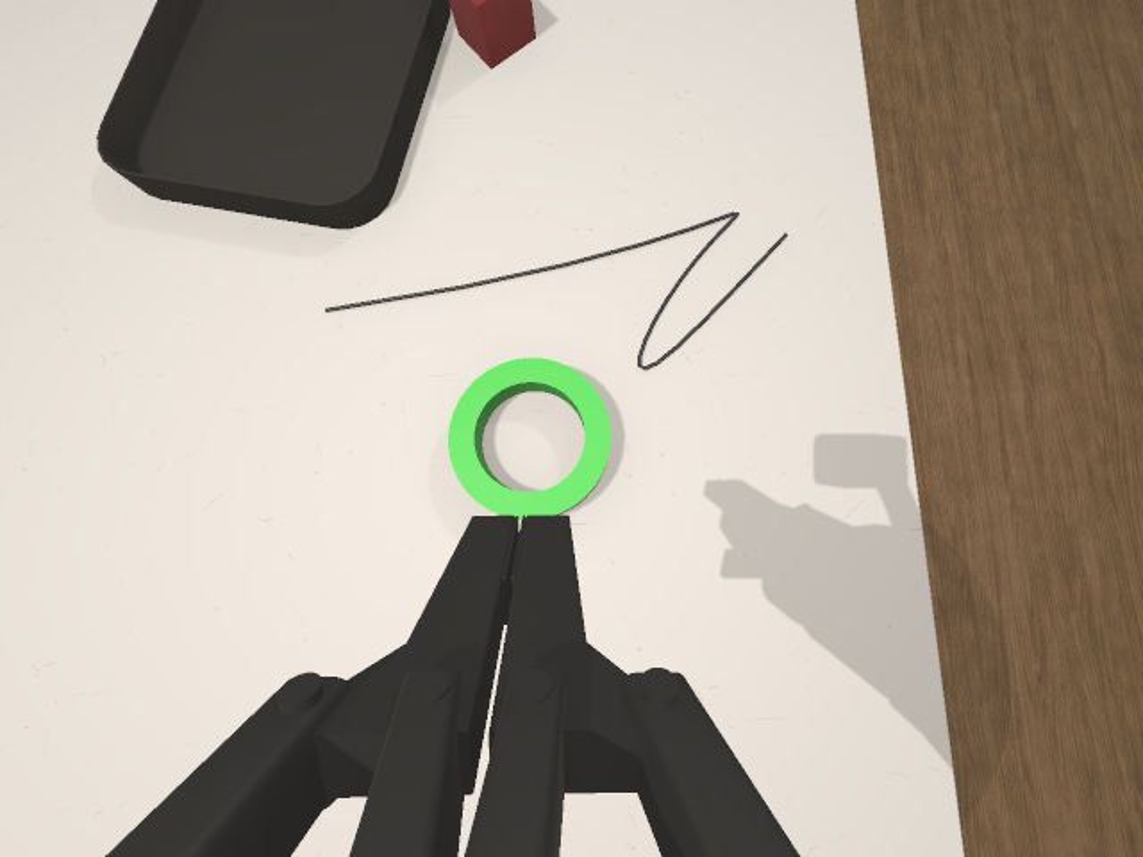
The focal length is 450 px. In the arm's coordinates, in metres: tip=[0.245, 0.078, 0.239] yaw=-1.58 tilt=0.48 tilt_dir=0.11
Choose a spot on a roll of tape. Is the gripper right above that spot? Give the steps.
Roll of tape: pixel (500, 391)
Spot straight below the gripper: (570, 520)
Gap right in the image ≈ -0.047 m
Gap up in the image ≈ 0.090 m
Image right, in the arm's axes = (cos(yaw), sin(yaw)) = (cos(-1.58), sin(-1.58)) = (-0.009, -1.000)
Image up, in the arm's axes = (-sin(yaw), cos(yaw)) = (1.000, -0.009)
Move = gap right · image right + gap up · image up = -0.047 · (-0.009, -1.000) + 0.090 · (1.000, -0.009) = (0.090, 0.046) m
Target = tip + move = (0.245, 0.078) + (0.090, 0.046) = (0.335, 0.124) m
Length of the move = √(0.090² + 0.046²) = 0.101 m
Lined up (within 0.02 m)? 0.101 ≥ 0.02, so no
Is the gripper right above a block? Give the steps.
Block: pixel (495, 27)
Spot straight below the gripper: (570, 520)
Gap right in the image ≈ -0.055 m
Gap up in the image ≈ 0.394 m
Image right, in the arm's axes = (cos(yaw), sin(yaw)) = (cos(-1.58), sin(-1.58)) = (-0.009, -1.000)
Image up, in the arm's axes = (-sin(yaw), cos(yaw)) = (1.000, -0.009)
Move = gap right · image right + gap up · image up = -0.055 · (-0.009, -1.000) + 0.394 · (1.000, -0.009) = (0.394, 0.051) m
Target = tip + move = (0.245, 0.078) + (0.394, 0.051) = (0.639, 0.129) m
Length of the move = √(0.394² + 0.051²) = 0.397 m
Lined up (within 0.02 m)? 0.397 ≥ 0.02, so no
